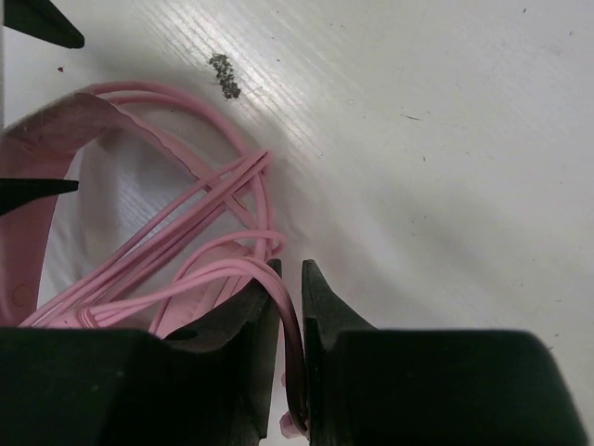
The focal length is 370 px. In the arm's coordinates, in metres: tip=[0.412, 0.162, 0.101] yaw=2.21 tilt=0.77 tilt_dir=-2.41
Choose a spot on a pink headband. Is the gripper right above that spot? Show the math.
Pink headband: pixel (40, 148)
Spot straight below the gripper: (308, 237)
Gap right in the image ≈ -0.150 m
Gap up in the image ≈ 0.053 m
Image right, in the arm's axes = (cos(yaw), sin(yaw)) = (cos(2.21), sin(2.21)) = (-0.597, 0.803)
Image up, in the arm's axes = (-sin(yaw), cos(yaw)) = (-0.803, -0.597)
Move = gap right · image right + gap up · image up = -0.150 · (-0.597, 0.803) + 0.053 · (-0.803, -0.597) = (0.047, -0.152) m
Target = tip + move = (0.412, 0.162) + (0.047, -0.152) = (0.459, 0.010) m
Distance to move = √(0.047² + (-0.152)²) = 0.159 m
Lined up (within 0.02 m)? 0.159 ≥ 0.02, so no
